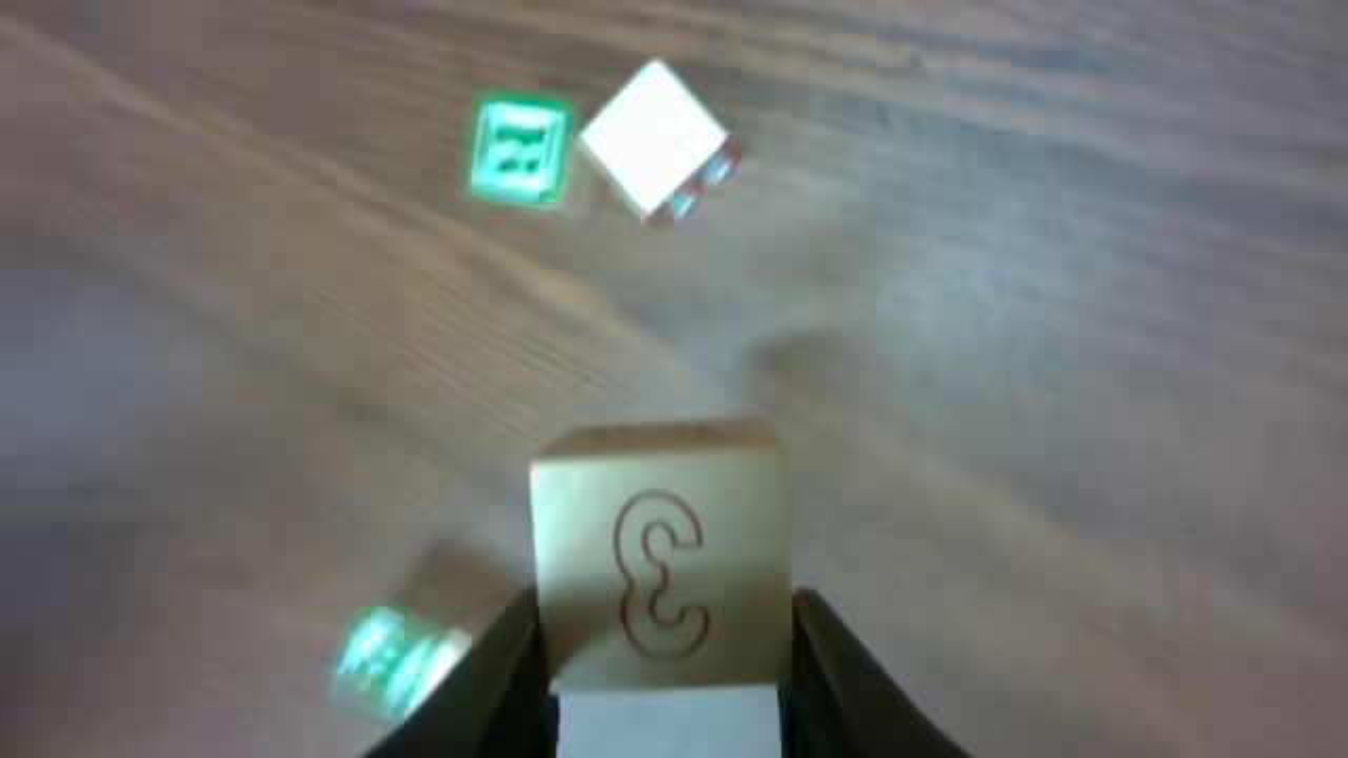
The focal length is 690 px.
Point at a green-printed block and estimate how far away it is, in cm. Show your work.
Location: (521, 152)
Endpoints: (512, 202), (526, 97)
Size in pixels = √((526 - 512)² + (202 - 97)²) = 106 px
True size ≈ 2.9 cm
Distance from the camera = focal length × true size / size in pixels = 690 × 2.9 / 106 = 18.9 cm
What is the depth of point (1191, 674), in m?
0.190
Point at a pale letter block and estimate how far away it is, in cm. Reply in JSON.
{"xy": [658, 556], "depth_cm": 8.4}
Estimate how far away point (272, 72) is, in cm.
24.0
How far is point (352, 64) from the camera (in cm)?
23.3
